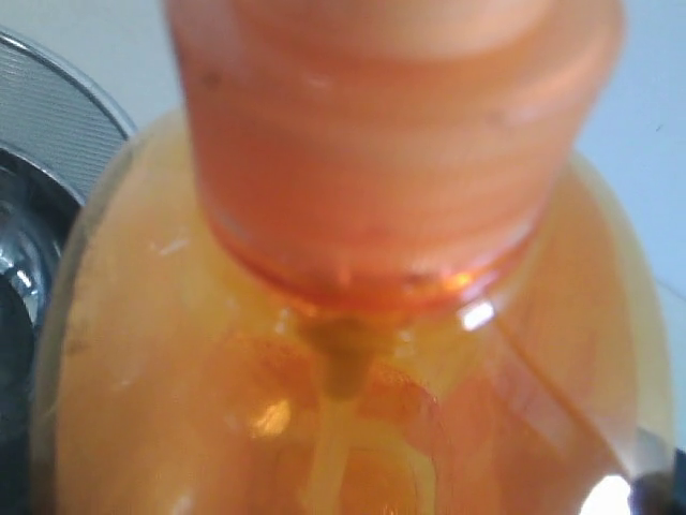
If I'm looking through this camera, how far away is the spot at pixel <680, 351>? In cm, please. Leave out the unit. 36.0
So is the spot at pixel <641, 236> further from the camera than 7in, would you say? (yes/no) yes
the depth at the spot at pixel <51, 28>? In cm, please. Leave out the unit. 31.7
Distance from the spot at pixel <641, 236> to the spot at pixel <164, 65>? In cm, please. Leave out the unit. 35.4
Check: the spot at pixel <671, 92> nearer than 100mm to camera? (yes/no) no
